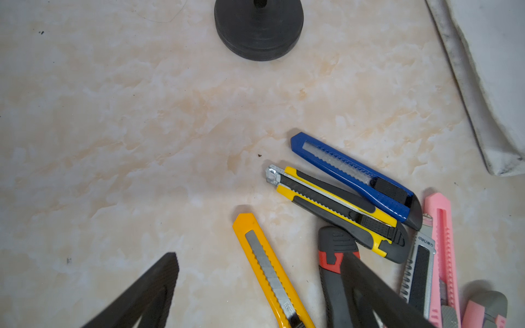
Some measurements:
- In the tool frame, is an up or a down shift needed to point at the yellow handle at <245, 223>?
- Move the gripper down.
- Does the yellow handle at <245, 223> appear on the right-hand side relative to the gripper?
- no
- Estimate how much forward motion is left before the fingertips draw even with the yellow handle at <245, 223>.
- 3 in ahead.
